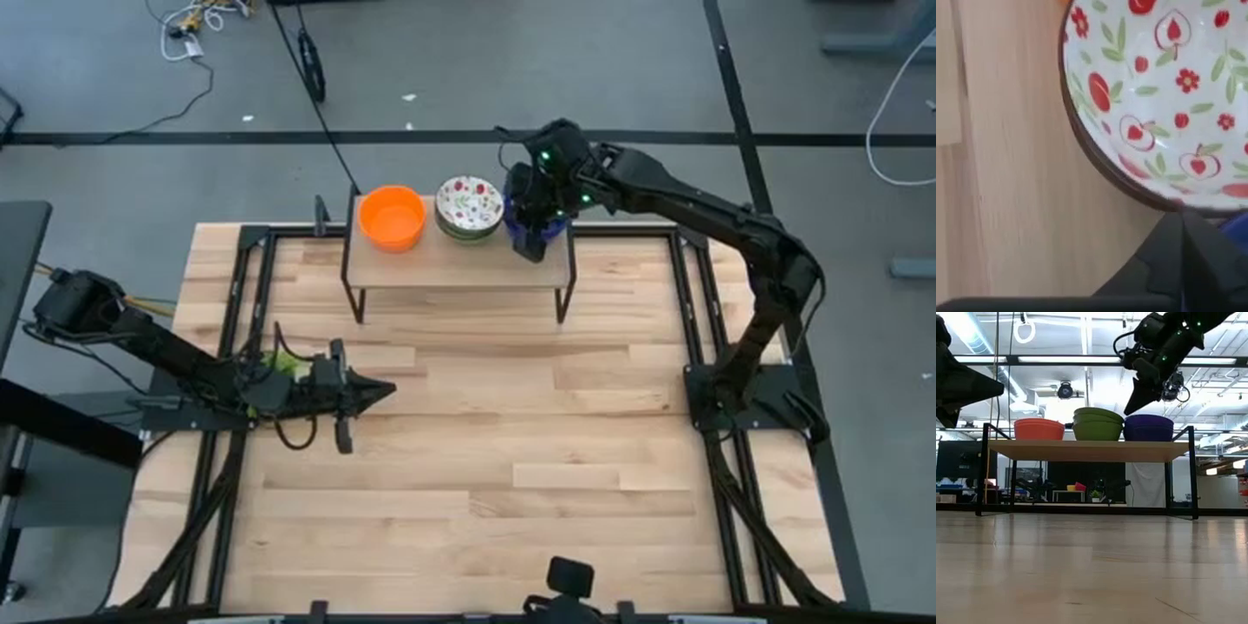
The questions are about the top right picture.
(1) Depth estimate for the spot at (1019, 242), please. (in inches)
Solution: 7.2 in
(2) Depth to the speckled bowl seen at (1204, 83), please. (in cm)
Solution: 17.5 cm
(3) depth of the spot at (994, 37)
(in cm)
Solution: 23.5 cm
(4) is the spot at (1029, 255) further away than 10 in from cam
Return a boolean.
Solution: False
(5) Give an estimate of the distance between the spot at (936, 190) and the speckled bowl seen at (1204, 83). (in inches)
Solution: 11.2 in
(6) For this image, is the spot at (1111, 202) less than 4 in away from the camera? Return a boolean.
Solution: False
